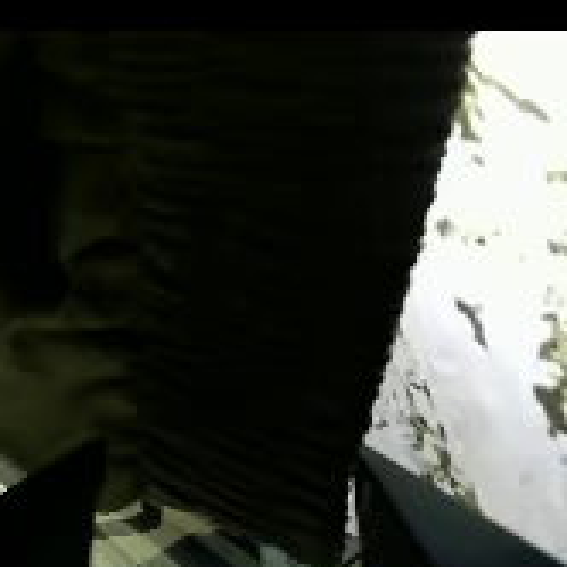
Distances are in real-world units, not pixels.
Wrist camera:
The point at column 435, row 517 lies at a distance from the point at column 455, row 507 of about 0.006 m.
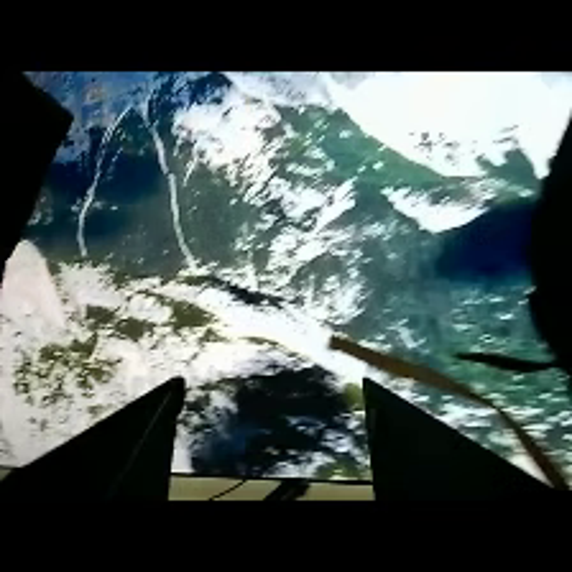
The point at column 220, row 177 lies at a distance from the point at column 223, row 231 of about 0.037 m.
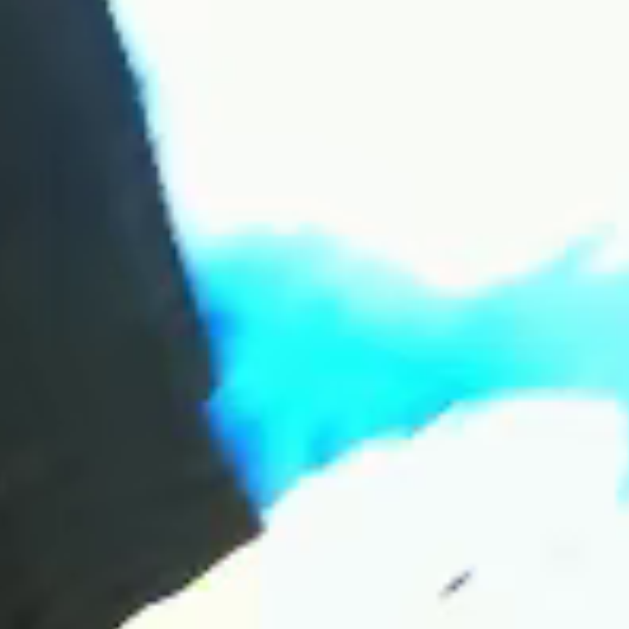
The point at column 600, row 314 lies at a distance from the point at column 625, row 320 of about 0.005 m.
